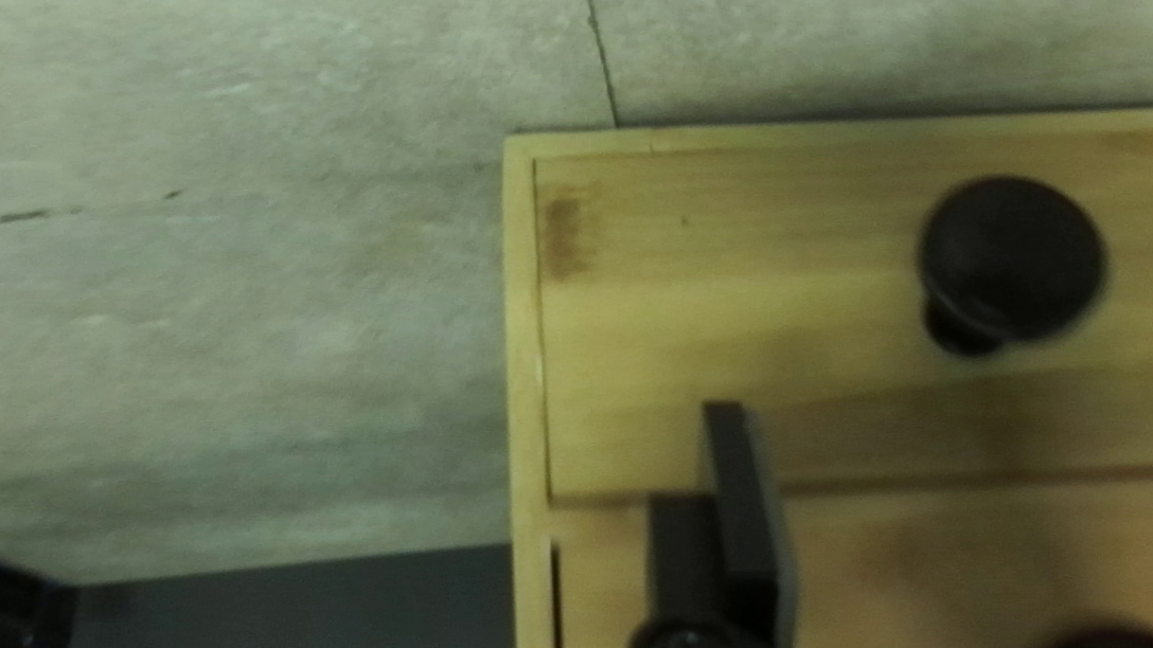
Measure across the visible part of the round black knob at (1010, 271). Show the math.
Real span ≈ 2.9 cm
Endpoints: (985, 178), (1029, 342)
Apparent span = sqrt((1029 - 985)^2 + (342 - 178)^2) = 170 px
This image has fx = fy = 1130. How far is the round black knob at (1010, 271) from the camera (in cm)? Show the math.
Depth = focal length * real span / apparent span = 1130 * 2.9 / 170 = 19.3 cm
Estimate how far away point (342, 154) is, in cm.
22.6
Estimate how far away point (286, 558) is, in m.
0.53
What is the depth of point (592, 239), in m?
0.21
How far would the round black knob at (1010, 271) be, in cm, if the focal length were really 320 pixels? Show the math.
Depth = focal length * real span / apparent span = 320 * 2.9 / 170 = 5.5 cm
